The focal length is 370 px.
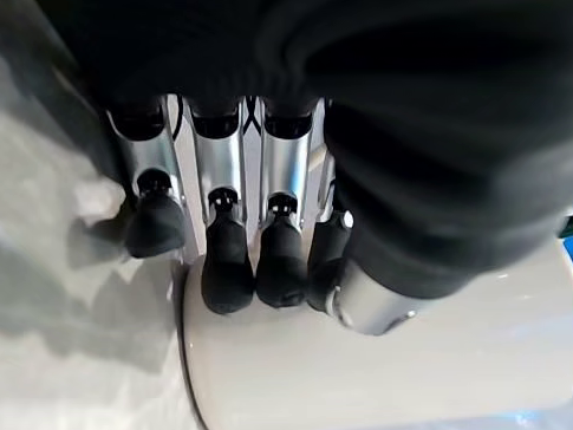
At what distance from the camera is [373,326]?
10.7 cm

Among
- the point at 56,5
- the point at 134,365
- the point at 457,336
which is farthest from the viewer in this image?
the point at 457,336

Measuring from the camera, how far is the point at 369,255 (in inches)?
3.32

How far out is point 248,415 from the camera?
14.6cm

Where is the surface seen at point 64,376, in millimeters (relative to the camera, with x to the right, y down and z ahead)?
(-44, 32, 67)

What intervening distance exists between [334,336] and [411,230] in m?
0.088

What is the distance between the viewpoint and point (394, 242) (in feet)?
0.239

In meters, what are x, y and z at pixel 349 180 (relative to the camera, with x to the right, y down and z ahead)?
(0.012, -0.007, 0.075)

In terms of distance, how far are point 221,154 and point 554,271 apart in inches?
5.40

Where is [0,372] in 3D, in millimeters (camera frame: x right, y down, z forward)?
(-44, 24, 52)

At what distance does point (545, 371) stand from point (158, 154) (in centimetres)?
16.6

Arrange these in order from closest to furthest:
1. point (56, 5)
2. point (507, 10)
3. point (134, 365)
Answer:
point (507, 10) → point (56, 5) → point (134, 365)

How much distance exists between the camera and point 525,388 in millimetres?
149

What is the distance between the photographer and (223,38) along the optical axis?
0.066 meters

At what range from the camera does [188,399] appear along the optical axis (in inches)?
5.59

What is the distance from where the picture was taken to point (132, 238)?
100mm

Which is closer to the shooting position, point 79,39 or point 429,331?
point 79,39

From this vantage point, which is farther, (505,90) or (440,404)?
(440,404)

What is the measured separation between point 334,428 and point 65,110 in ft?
0.496

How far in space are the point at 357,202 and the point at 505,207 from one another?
0.025m

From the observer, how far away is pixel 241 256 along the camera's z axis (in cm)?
14.0

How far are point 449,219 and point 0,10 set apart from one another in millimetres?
89

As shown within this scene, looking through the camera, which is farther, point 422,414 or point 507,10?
point 422,414
